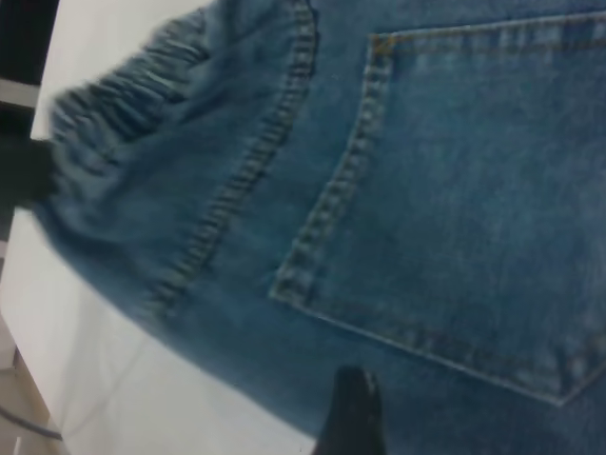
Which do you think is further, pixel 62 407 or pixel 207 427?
pixel 62 407

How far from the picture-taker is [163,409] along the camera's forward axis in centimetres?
37.4

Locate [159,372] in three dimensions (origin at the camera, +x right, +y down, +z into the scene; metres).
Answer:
(-0.085, 0.086, 0.381)

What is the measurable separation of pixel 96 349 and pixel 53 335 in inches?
3.05

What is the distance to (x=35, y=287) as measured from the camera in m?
0.536

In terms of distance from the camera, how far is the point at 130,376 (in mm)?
406

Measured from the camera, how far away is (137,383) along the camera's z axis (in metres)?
0.399

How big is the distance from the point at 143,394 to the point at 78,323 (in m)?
0.106

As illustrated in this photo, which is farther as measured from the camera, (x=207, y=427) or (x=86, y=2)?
(x=86, y=2)

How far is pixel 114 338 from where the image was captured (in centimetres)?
42.5

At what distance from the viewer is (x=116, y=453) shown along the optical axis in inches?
16.14

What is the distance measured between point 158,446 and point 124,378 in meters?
0.056

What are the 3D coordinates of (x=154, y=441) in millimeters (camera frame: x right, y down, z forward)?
(-88, 127, 378)

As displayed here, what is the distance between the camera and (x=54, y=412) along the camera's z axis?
488mm

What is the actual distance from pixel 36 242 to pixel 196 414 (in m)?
0.269

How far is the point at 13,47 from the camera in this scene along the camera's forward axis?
1254 millimetres

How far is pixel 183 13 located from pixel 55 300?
0.252 meters

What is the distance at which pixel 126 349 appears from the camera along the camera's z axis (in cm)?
41.1

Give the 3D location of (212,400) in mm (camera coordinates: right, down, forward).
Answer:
(-48, 92, 338)

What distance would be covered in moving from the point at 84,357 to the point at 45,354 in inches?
2.82
